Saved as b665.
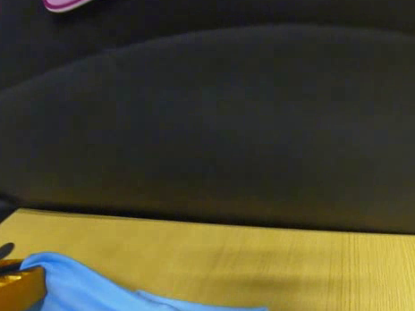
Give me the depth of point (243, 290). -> Close to 24.3 cm.
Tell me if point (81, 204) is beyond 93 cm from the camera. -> no
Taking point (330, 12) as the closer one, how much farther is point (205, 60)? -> Estimated 5.1 cm.
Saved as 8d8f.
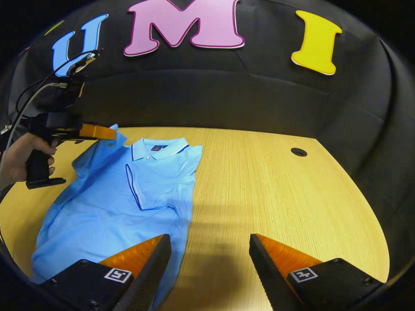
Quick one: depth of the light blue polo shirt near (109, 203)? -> Close to 26.5 cm.
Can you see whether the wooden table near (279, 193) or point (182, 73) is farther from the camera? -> Point (182, 73) is further.
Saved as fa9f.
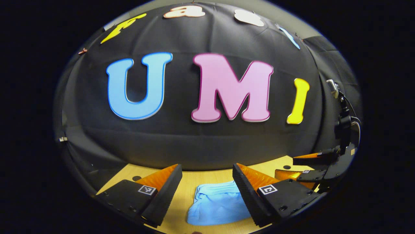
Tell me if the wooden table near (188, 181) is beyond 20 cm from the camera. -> yes
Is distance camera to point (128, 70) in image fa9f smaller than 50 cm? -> yes
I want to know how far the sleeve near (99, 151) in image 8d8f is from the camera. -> The sleeve near (99, 151) in image 8d8f sits about 30.4 cm away.
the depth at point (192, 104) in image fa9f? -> 34.4 cm, roughly.
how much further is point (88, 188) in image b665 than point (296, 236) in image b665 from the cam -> Something like 7.0 cm.
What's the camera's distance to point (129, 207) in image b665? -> The camera is 36.8 cm from point (129, 207) in image b665.
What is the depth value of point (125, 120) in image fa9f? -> Looks like 33.4 cm.
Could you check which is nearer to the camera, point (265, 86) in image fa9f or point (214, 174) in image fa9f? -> That would be point (265, 86) in image fa9f.
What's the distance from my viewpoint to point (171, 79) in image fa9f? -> Depth: 31.5 cm.
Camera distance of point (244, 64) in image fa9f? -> 32.7 cm or so.
